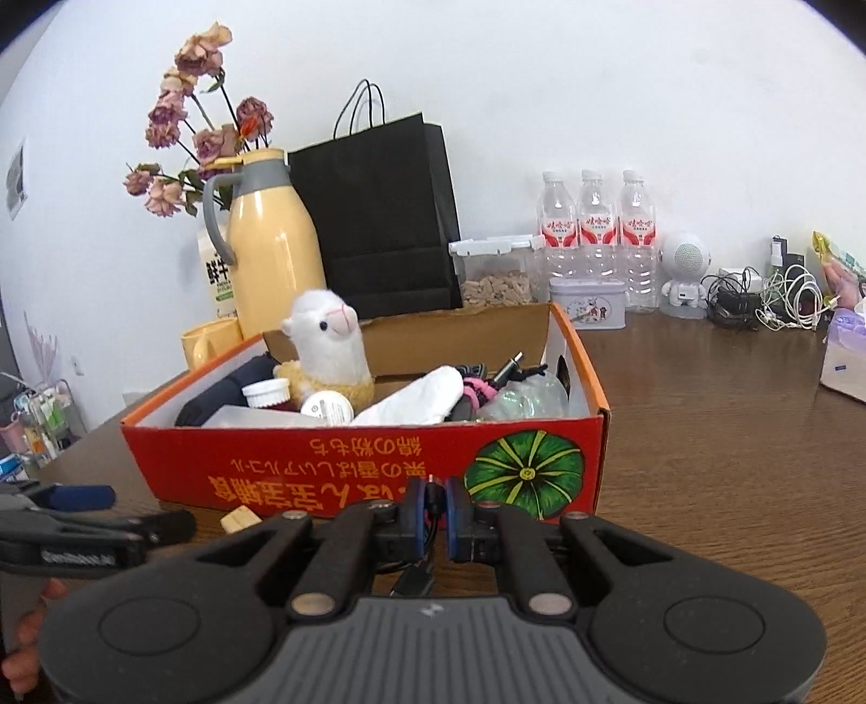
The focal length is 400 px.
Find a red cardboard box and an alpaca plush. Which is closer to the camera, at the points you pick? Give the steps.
Red cardboard box: pixel (536, 465), depth ≈ 18.3 cm
Alpaca plush: pixel (323, 328), depth ≈ 28.5 cm
Compare the depths: 18.3 < 28.5
Closer: red cardboard box
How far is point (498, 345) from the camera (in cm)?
39.4
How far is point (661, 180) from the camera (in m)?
0.505
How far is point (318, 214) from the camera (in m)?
0.586
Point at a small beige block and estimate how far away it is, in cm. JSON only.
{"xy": [236, 516], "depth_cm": 22.4}
